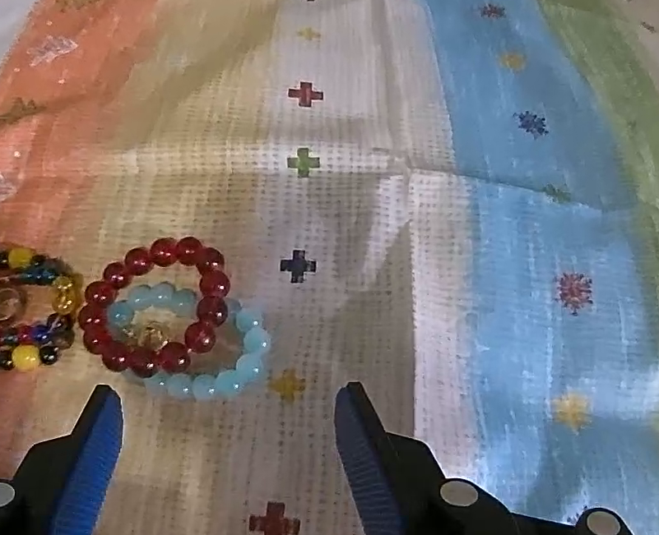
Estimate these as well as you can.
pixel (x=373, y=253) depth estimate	9.3 inches
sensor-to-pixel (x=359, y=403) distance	4.4 inches
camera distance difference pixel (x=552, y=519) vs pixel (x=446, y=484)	4.0 inches
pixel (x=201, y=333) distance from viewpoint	8.0 inches
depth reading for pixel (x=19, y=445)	7.4 inches
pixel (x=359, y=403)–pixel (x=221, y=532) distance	4.4 inches
